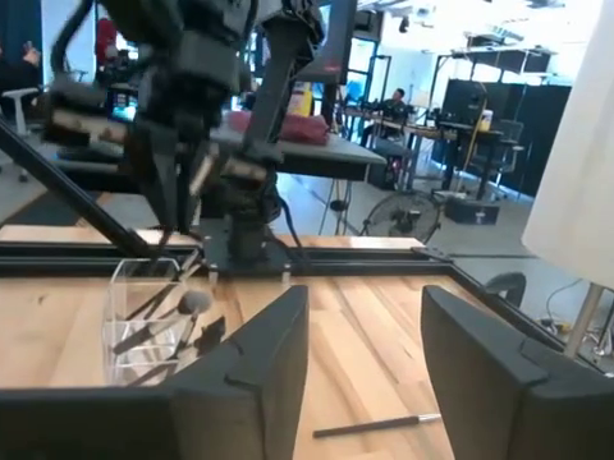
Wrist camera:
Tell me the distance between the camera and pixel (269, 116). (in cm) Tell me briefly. Somewhere near 59.2 centimeters.
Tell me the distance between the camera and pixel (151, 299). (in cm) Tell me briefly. Somewhere near 49.9 centimeters.
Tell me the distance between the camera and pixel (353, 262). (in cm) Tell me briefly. Somewhere near 71.2 centimeters.
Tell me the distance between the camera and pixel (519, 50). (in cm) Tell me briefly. Somewhere near 438.1 centimeters.
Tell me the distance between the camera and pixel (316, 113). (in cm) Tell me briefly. Somewhere near 132.3 centimeters.
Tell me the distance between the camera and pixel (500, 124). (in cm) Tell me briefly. Somewhere near 439.9 centimeters.
